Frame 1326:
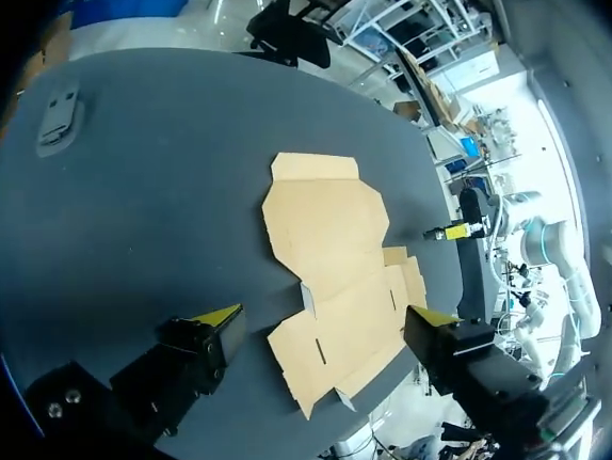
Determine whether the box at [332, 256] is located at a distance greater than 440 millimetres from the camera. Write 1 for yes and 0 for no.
0
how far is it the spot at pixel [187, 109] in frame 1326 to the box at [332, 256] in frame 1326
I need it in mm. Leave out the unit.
303
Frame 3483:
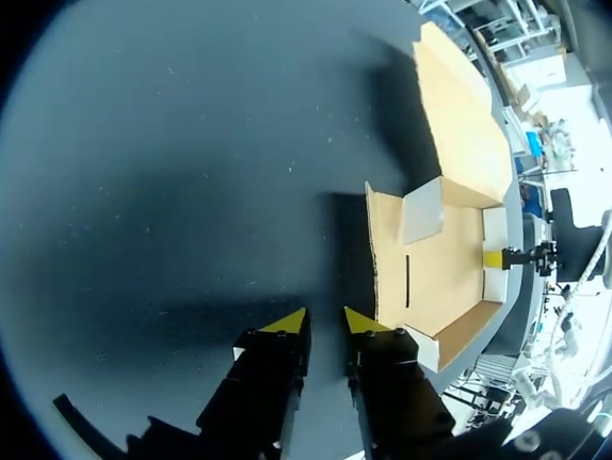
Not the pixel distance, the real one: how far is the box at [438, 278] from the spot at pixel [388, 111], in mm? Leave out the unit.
164
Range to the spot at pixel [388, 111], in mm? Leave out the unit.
169
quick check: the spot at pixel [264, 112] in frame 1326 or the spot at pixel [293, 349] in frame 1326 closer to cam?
spot at pixel [293, 349] in frame 1326
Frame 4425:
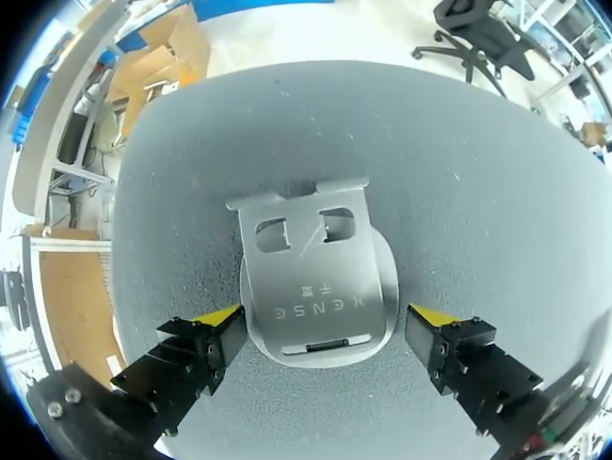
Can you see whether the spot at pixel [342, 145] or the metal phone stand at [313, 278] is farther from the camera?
spot at pixel [342, 145]
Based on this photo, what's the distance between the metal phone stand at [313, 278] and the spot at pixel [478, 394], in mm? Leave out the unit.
80
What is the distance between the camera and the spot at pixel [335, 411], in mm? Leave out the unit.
110
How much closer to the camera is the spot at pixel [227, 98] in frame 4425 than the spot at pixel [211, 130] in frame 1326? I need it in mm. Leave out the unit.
130
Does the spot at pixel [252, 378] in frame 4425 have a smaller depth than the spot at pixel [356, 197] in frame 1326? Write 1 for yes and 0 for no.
1
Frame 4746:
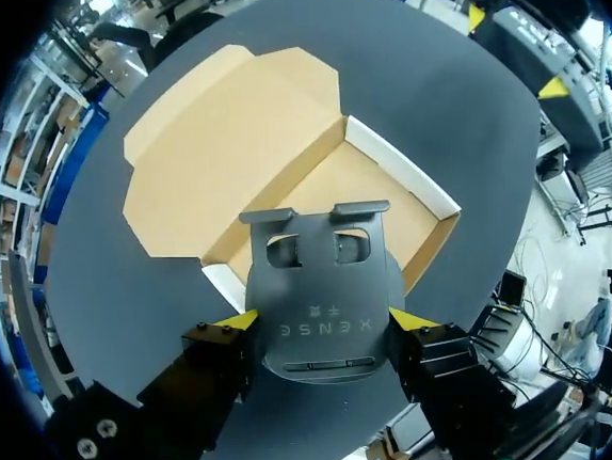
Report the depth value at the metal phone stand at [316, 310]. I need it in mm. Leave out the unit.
98
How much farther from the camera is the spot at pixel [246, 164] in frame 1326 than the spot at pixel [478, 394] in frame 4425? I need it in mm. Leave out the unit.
249
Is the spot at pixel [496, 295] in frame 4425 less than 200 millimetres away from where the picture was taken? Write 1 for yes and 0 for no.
1
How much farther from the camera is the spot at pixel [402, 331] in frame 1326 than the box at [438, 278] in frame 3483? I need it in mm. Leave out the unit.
211
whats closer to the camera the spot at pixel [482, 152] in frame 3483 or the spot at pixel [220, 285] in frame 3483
spot at pixel [220, 285] in frame 3483
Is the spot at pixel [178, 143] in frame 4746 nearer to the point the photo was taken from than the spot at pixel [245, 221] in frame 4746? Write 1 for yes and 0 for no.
0
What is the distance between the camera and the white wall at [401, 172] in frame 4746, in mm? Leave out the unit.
206
